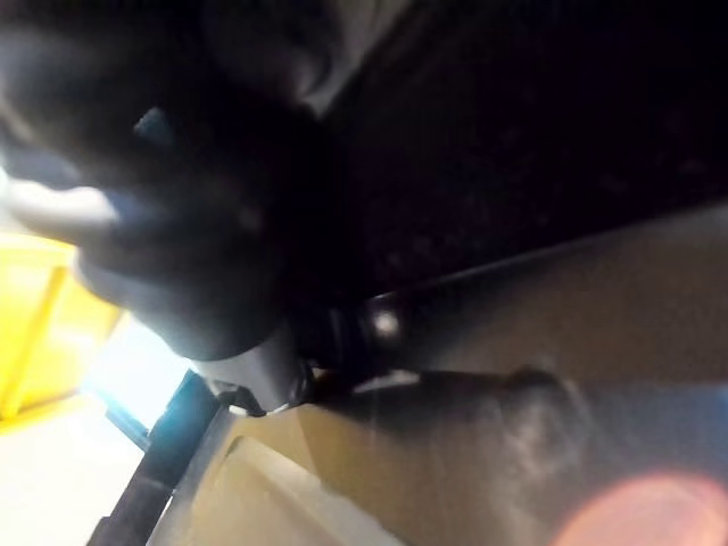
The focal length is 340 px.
Question: Please give distance of the point at x=446, y=484 from the point at x=661, y=206. (Unit: cm)
Answer: distance from the point at x=446, y=484 to the point at x=661, y=206 is roughly 6.6 centimetres

Question: How much is the distance from the point at x=456, y=414 to the point at x=556, y=447, in cm?
Answer: The actual distance between the point at x=456, y=414 and the point at x=556, y=447 is close to 1.8 centimetres.

Question: If I'm looking through this camera, how far away is the point at x=556, y=447, in cm?
Answer: The z-distance from the camera to the point at x=556, y=447 is 5.3 centimetres.

Question: How far does the point at x=446, y=484 lie from the point of view of this shot, in cm?
Answer: The point at x=446, y=484 appears at a camera distance of 7.4 centimetres.

Question: Please report the distance between the lens and the point at x=580, y=316. (Unit: cm)
Answer: The scene depth at the point at x=580, y=316 is 5.8 centimetres.

Question: Tell me the distance from the viewpoint to the point at x=661, y=206. (Unit: cm)
Answer: Measured from the camera, the point at x=661, y=206 is 5.5 centimetres away.

Question: Find the distance between the point at x=212, y=168 and the camera. (Unit: cm)
Answer: In this image, the depth of the point at x=212, y=168 is roughly 6.3 centimetres.

